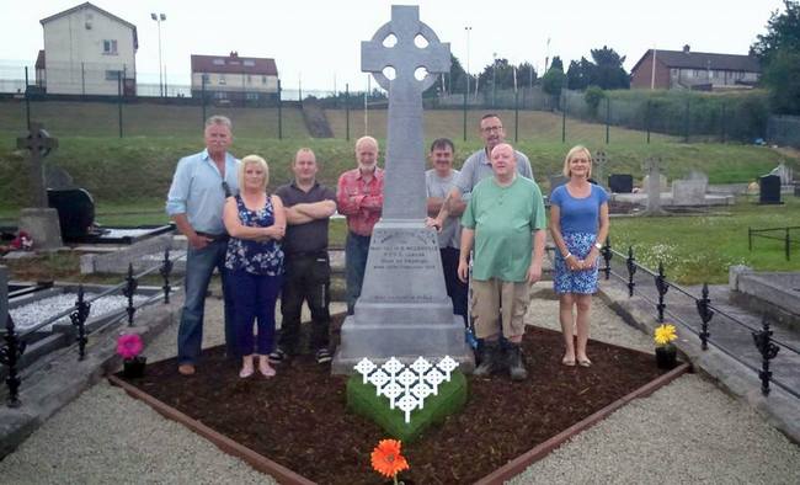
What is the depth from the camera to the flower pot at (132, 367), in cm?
610.2
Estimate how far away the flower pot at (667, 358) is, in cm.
635.9
